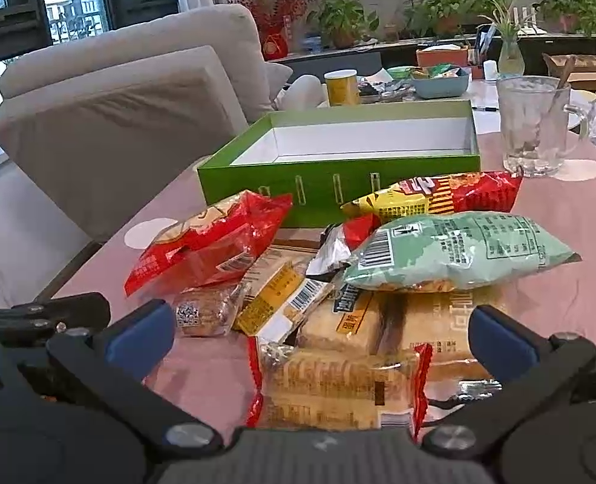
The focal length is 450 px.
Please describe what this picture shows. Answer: The picture shows a gripper in front of a table holding a pile of packaged snacks and an open green box, with a sofa and potted plants in the background.
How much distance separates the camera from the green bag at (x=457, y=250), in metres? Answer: 0.219 m
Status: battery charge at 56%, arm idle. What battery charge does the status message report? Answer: 56%
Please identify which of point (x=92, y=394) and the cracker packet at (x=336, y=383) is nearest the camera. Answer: Point (x=92, y=394)
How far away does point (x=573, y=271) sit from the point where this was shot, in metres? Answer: 0.300 m
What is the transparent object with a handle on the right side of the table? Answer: A glass mug
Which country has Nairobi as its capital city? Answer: Nairobi is the capital city of Kenya.
